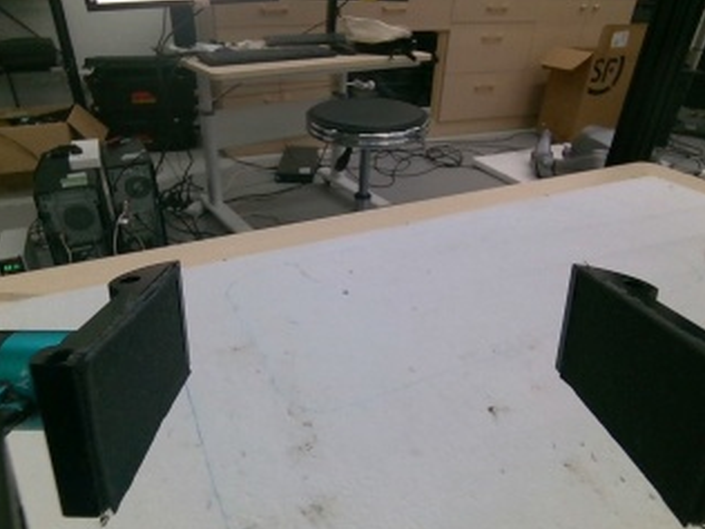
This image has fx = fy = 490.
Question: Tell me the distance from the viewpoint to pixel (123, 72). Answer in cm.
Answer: about 254.1 cm

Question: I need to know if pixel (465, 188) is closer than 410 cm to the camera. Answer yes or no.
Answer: yes

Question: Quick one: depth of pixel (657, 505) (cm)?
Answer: about 25.7 cm

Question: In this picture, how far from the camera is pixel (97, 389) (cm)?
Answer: about 6.4 cm

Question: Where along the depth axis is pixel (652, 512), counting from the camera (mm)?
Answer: about 254 mm

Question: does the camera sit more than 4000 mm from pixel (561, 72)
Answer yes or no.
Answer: no

